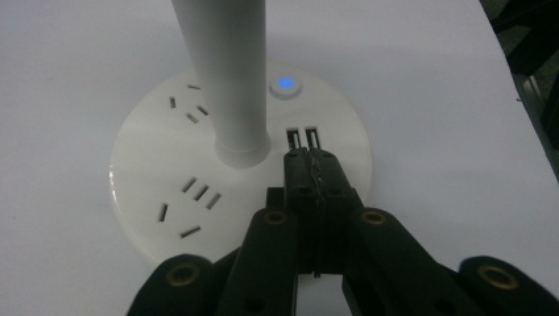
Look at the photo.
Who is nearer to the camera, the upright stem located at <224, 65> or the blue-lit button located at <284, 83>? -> upright stem
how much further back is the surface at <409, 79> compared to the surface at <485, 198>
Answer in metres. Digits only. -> 0.043
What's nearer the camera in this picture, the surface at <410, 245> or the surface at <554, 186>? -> surface at <410, 245>
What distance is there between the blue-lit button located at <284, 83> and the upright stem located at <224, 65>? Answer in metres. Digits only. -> 0.083
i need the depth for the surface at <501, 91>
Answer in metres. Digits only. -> 0.195
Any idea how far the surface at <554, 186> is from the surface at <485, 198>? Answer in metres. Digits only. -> 0.043
